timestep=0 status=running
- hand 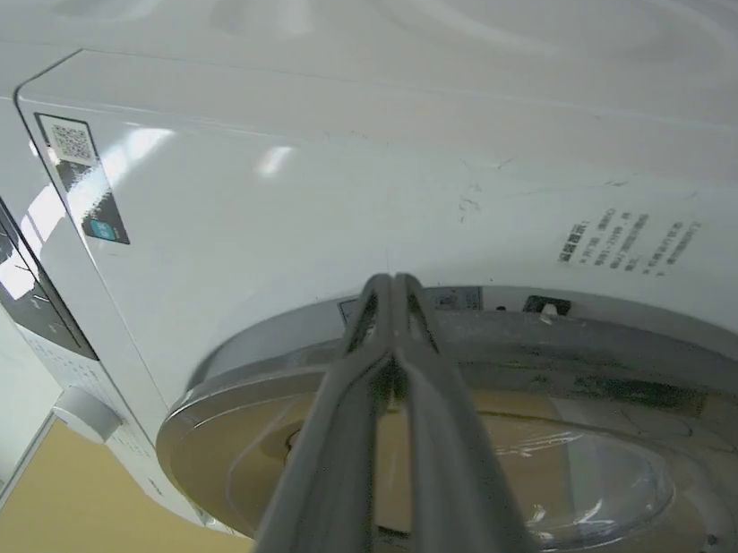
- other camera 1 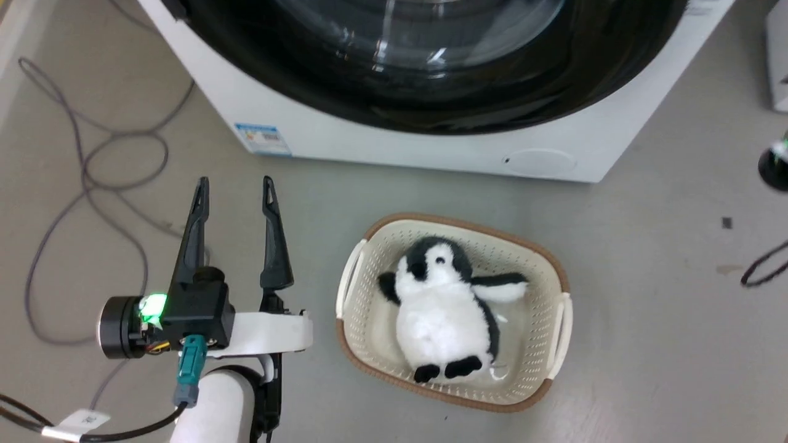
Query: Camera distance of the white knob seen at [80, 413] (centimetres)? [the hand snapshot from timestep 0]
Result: 36.8 centimeters
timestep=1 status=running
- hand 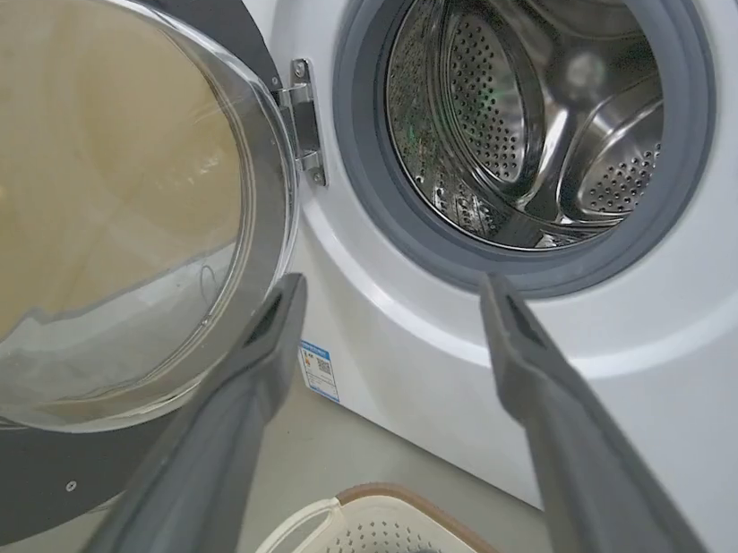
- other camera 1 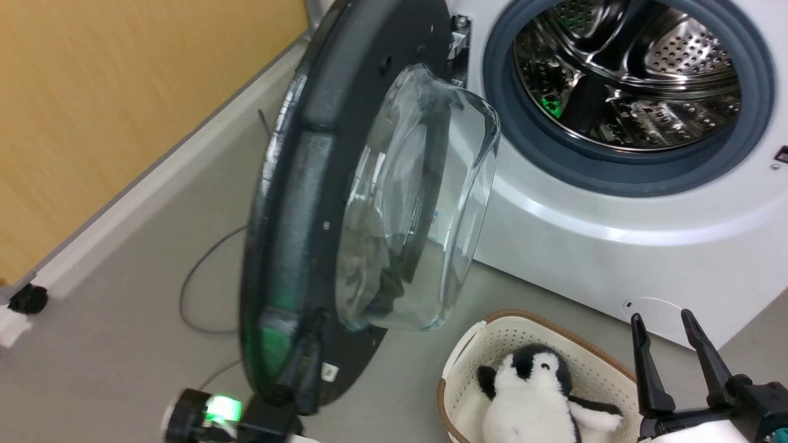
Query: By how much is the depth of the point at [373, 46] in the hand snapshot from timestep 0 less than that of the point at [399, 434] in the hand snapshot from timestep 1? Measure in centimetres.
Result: 43.0 centimeters
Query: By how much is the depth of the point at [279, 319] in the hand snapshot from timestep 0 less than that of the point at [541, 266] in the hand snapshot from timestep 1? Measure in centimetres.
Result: 16.9 centimeters
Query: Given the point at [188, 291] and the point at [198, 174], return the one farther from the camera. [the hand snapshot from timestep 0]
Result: the point at [188, 291]
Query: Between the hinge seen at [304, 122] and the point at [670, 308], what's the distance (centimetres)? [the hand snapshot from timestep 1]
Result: 39.7 centimeters
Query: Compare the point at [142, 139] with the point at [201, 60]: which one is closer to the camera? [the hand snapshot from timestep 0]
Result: the point at [142, 139]
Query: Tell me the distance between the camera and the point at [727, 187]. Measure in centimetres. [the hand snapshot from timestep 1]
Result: 28.4 centimeters
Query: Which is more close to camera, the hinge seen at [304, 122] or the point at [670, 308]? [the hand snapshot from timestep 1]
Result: the point at [670, 308]
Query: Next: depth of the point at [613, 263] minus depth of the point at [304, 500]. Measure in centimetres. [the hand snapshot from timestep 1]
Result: -26.2 centimeters
